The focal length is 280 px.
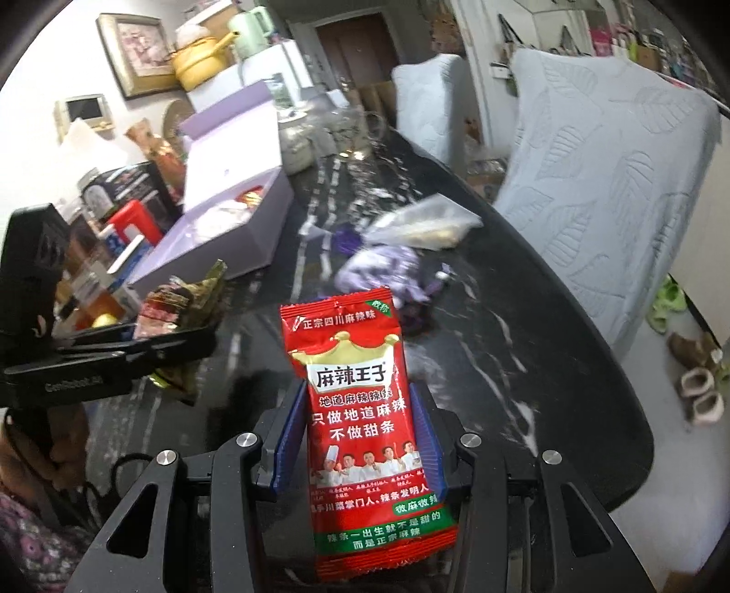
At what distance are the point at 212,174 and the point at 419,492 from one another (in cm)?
58.3

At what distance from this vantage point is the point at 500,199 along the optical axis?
524 mm

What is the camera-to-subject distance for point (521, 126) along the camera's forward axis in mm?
404

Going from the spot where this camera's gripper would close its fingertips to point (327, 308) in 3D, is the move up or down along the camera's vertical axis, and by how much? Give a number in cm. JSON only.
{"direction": "up", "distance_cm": 3.8}

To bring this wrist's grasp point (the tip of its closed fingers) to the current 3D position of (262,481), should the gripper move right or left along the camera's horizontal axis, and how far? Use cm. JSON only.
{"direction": "left", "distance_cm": 2.8}

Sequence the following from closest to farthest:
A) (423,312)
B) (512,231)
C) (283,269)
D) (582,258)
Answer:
1. (423,312)
2. (512,231)
3. (283,269)
4. (582,258)

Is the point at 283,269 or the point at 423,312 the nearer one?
the point at 423,312

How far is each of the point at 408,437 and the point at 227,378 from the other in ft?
0.532

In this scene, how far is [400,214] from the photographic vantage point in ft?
0.712

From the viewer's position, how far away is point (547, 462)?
5.9cm

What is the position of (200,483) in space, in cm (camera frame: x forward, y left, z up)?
(6.2, 4.7, -5.1)

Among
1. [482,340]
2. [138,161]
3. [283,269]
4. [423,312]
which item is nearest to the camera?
[482,340]

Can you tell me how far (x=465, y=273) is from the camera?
20.6cm

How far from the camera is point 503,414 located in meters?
0.127

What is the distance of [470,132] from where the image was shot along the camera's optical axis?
1.762m

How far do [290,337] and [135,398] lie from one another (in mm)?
242

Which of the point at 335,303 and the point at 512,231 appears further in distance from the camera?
the point at 512,231

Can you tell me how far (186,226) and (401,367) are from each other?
51.9cm

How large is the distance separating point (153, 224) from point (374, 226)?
48.8 cm

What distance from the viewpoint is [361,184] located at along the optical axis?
396 millimetres

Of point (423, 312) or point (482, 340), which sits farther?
point (423, 312)

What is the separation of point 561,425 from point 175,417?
0.276m

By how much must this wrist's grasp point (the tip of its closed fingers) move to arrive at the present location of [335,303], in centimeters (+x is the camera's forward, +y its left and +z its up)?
(1.3, 1.3, 4.1)

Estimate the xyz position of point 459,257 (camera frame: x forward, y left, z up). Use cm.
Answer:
(22.1, -8.3, 4.5)

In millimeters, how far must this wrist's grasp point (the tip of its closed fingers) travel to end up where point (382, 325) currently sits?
32

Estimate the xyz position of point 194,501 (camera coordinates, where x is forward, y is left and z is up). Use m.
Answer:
(0.063, 0.052, -0.061)

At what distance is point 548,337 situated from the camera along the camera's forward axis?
14.7 centimetres
